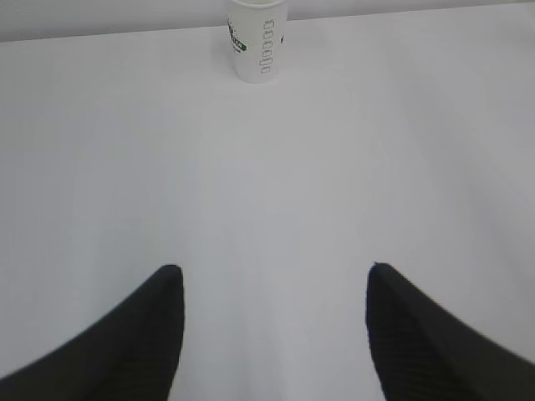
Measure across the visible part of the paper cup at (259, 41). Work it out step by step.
True size ≈ 6.3 cm
Opposite edges: (231, 41), (282, 41)
Apparent size = 282 - 231 = 51 px
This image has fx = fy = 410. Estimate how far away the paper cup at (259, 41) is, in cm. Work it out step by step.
Depth = focal length · true size / apparent size = 410 · 6.3 / 51 = 50.6 cm
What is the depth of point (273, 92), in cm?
54.1
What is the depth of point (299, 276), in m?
0.379
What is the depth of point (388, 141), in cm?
48.4
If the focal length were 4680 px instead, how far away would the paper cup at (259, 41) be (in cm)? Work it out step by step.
Depth = focal length · true size / apparent size = 4680 · 6.3 / 51 = 578.1 cm
